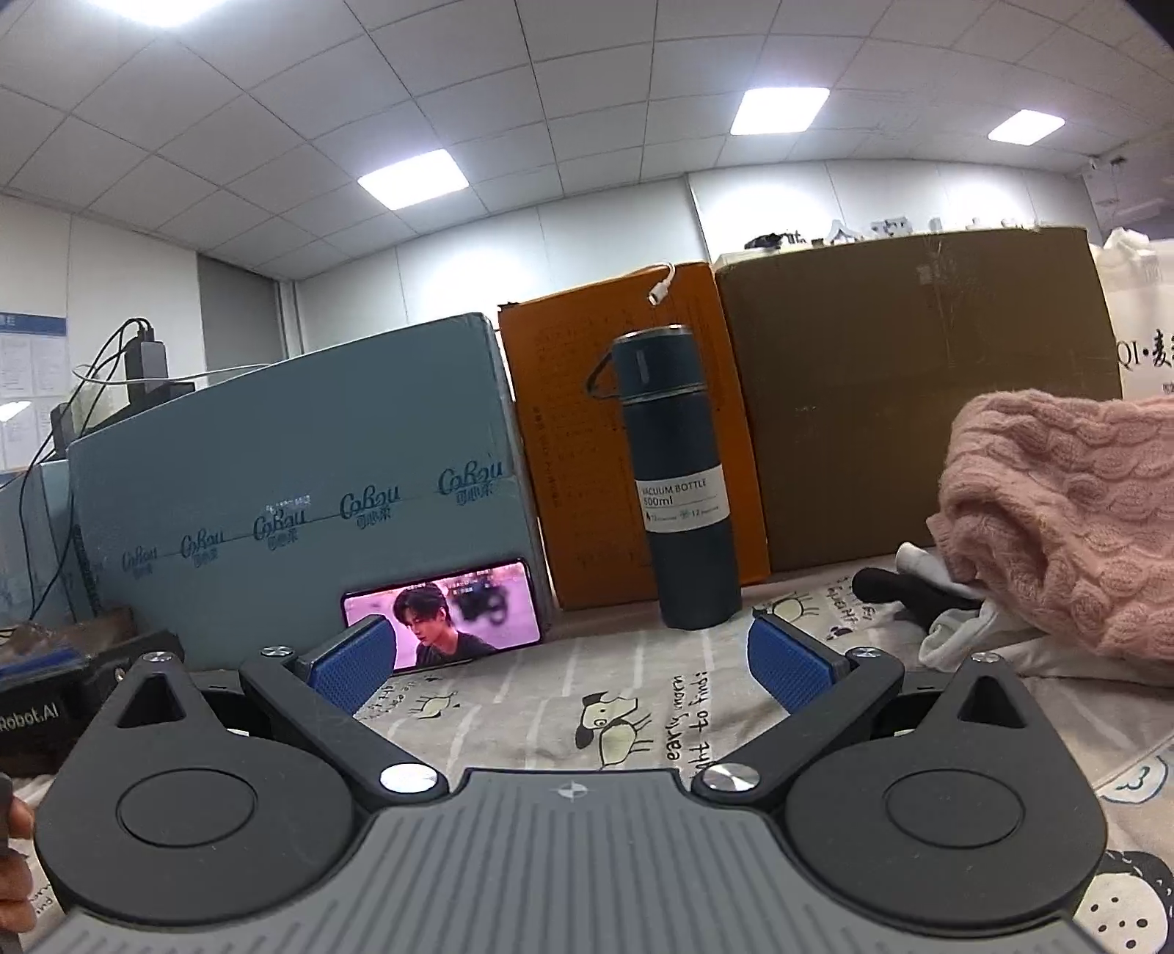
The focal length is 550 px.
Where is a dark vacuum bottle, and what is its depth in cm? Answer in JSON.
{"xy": [679, 485], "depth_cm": 38.2}
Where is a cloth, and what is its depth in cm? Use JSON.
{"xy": [588, 705], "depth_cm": 27.4}
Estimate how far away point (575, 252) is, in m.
3.788
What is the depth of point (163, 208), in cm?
219.4
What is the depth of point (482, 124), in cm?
253.8
